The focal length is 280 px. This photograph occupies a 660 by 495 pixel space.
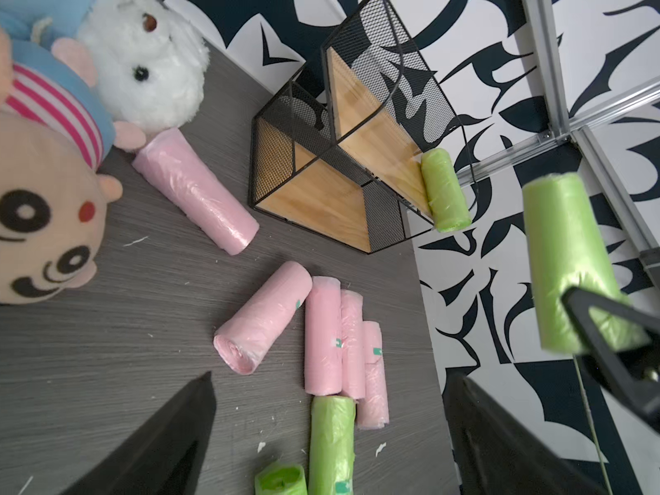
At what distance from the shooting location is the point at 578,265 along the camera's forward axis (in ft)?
0.74

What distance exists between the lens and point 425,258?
0.87m

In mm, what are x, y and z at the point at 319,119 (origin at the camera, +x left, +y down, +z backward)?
(25, -274, -618)

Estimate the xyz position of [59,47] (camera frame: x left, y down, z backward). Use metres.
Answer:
(0.193, -0.133, -0.188)

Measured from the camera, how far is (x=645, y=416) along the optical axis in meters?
0.20

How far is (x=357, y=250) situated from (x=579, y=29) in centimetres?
55.3

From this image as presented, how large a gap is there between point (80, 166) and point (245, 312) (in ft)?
0.60

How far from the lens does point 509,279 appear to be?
27.99 inches

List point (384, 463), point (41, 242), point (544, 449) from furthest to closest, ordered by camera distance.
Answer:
point (384, 463) > point (41, 242) > point (544, 449)

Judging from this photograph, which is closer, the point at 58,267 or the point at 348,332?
the point at 58,267

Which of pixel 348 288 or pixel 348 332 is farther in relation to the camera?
pixel 348 288

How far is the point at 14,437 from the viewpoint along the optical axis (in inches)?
7.15

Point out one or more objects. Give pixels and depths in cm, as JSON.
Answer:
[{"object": "round-faced doll", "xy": [7, 205], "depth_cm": 13.8}]

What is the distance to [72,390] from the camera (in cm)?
20.8

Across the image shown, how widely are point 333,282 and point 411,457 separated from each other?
360mm

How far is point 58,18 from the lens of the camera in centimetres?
19.5

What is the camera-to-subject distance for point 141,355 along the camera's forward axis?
0.806ft

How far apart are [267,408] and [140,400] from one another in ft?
0.46
